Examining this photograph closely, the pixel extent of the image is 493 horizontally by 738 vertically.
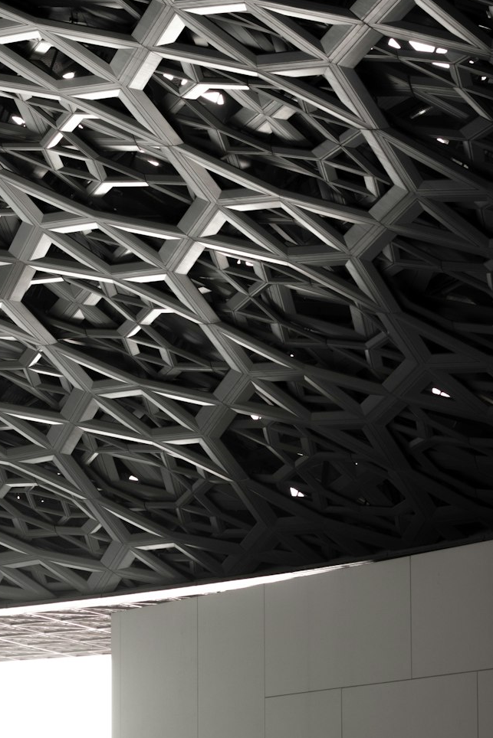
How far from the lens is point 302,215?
23.3 meters

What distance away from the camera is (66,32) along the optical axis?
66.0ft

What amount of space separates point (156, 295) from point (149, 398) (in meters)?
4.26

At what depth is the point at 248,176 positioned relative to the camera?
22787mm

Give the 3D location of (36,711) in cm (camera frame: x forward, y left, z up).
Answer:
(4671, 745, -1218)

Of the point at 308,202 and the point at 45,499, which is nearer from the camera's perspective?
the point at 308,202

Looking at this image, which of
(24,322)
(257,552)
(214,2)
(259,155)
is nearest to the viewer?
(214,2)

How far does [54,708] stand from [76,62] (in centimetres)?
3097

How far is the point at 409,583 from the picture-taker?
965 inches

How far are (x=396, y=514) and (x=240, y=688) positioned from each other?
5787 mm

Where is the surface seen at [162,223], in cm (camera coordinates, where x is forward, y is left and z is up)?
(2481, 156, 269)

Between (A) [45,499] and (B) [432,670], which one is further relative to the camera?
(A) [45,499]

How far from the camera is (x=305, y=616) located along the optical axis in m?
26.3

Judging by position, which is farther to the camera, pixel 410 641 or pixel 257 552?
pixel 257 552

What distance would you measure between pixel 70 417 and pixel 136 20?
13.1 metres

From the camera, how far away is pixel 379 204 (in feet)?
74.5

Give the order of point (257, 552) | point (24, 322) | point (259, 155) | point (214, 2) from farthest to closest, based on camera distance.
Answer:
point (257, 552) > point (24, 322) > point (259, 155) > point (214, 2)

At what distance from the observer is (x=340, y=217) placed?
22928mm

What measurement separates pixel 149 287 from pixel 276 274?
8.77ft

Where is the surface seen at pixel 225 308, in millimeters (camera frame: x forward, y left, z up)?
(27144, 422, 1233)

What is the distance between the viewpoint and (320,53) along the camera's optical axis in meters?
19.6

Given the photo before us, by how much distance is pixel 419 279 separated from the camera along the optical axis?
25.3 meters

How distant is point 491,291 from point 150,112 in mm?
6867
